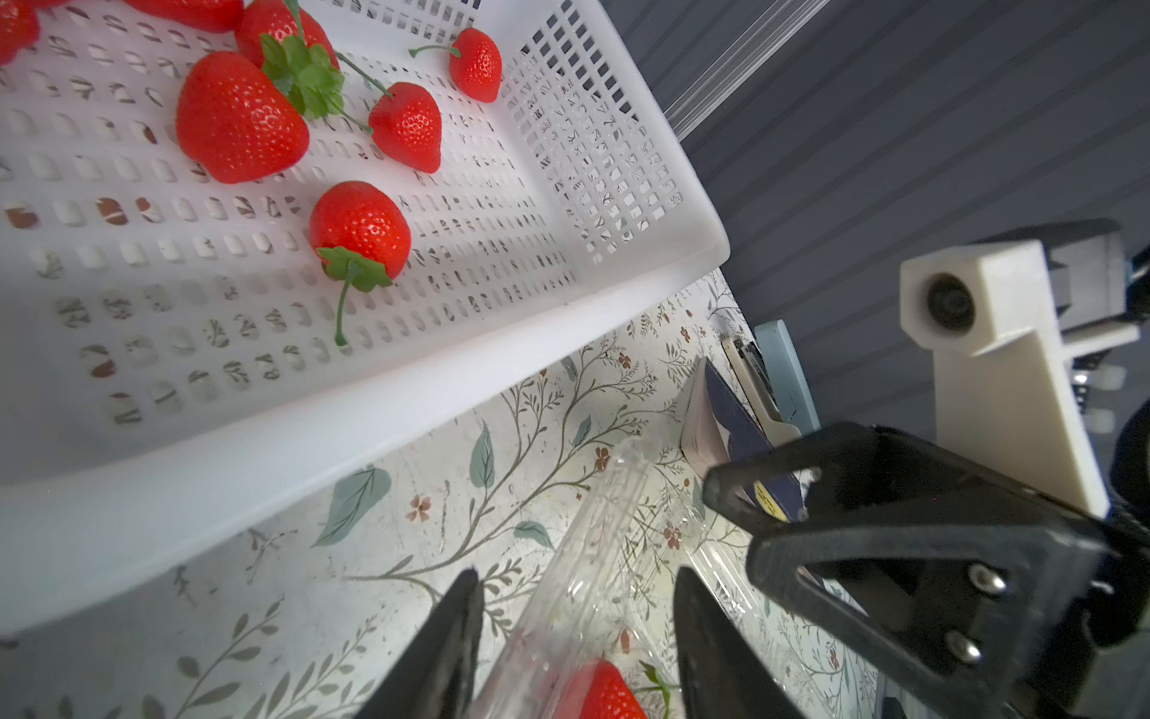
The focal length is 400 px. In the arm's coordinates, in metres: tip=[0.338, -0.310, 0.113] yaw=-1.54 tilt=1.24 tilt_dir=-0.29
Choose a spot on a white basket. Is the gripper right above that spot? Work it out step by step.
White basket: pixel (189, 405)
Spot straight below the gripper: (406, 624)
Error right in the image ≈ -0.089 m
Error up in the image ≈ 0.053 m
Image right, in the arm's axes = (cos(yaw), sin(yaw)) = (cos(-1.54), sin(-1.54)) = (0.031, -1.000)
Image up, in the arm's axes = (-sin(yaw), cos(yaw)) = (1.000, 0.031)
Move = error right × image right + error up × image up = -0.089 × (0.031, -1.000) + 0.053 × (1.000, 0.031) = (0.050, 0.091) m
New position = tip + move = (0.338, -0.310) + (0.050, 0.091) = (0.388, -0.219) m
Length of the move = √(0.050² + 0.091²) = 0.104 m
Lined up (within 0.02 m)? 0.104 ≥ 0.02, so no
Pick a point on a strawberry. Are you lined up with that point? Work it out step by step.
Strawberry: pixel (241, 130)
Spot straight below the gripper: (406, 624)
Error right in the image ≈ -0.114 m
Error up in the image ≈ 0.133 m
Image right, in the arm's axes = (cos(yaw), sin(yaw)) = (cos(-1.54), sin(-1.54)) = (0.031, -1.000)
Image up, in the arm's axes = (-sin(yaw), cos(yaw)) = (1.000, 0.031)
Move = error right × image right + error up × image up = -0.114 × (0.031, -1.000) + 0.133 × (1.000, 0.031) = (0.129, 0.118) m
New position = tip + move = (0.338, -0.310) + (0.129, 0.118) = (0.467, -0.192) m
Length of the move = √(0.129² + 0.118²) = 0.175 m
Lined up (within 0.02 m)? 0.175 ≥ 0.02, so no
